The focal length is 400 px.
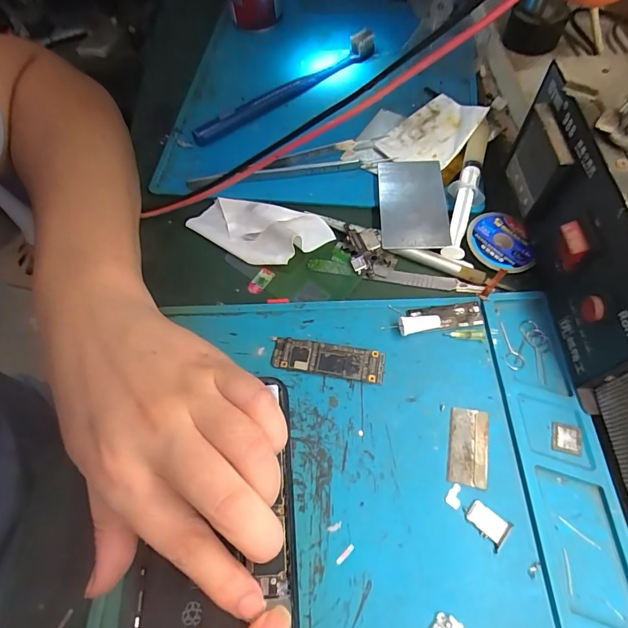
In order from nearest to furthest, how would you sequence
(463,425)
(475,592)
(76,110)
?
(475,592) → (463,425) → (76,110)

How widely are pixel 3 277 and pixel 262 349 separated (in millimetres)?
1268

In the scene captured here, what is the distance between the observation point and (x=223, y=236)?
0.920 feet

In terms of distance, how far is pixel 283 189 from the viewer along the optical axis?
0.303 metres

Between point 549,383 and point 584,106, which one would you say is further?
point 549,383

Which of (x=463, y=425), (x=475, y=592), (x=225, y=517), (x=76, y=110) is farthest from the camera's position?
(x=76, y=110)

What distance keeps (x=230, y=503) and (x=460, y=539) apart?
0.115 m

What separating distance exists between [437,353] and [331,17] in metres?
0.336

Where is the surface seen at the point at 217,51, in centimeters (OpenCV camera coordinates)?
(-9.4, -25.6, 38.6)

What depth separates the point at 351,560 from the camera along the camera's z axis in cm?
18.8

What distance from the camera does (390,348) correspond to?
0.761 feet

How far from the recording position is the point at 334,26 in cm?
40.0

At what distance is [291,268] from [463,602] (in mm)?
198

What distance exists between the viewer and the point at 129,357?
18.1 centimetres

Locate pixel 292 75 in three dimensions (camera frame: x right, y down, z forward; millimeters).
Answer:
(-18, -203, 338)

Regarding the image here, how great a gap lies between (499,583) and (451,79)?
0.353 metres

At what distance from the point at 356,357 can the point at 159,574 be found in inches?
5.60

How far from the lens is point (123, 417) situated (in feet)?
0.546

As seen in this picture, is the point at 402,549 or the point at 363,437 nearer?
the point at 402,549

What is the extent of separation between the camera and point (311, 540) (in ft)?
0.629

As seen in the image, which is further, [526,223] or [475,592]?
[526,223]

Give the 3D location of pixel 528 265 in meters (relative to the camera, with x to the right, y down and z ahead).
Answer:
(0.132, -0.030, 0.244)

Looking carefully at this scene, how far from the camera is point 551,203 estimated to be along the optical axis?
0.220 meters
